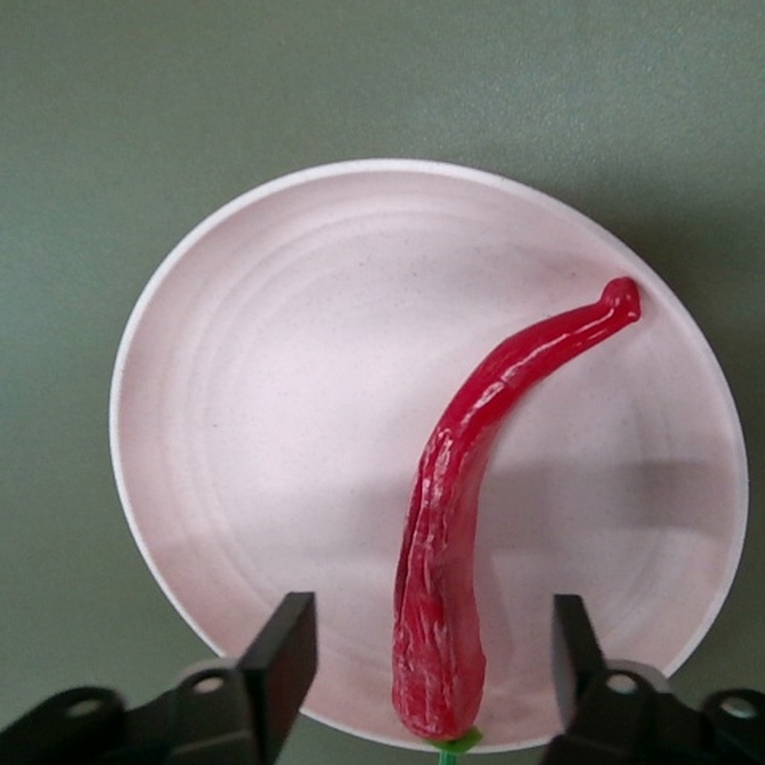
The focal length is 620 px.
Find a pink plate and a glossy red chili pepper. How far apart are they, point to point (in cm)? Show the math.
Pink plate: at (246, 400), depth ~ 20.0 cm
Glossy red chili pepper: at (467, 496), depth ~ 19.1 cm
Offset in the image plane ~ 7.8 cm
Depth offset = 20.0 - 19.1 = 0.9 cm
Distance = sqrt(offset in the image plane**2 + depth offset**2) = sqrt(7.8**2 + 0.9**2) = 7.9 cm
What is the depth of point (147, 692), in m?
0.26
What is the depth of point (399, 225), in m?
0.17
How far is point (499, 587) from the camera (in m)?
0.21
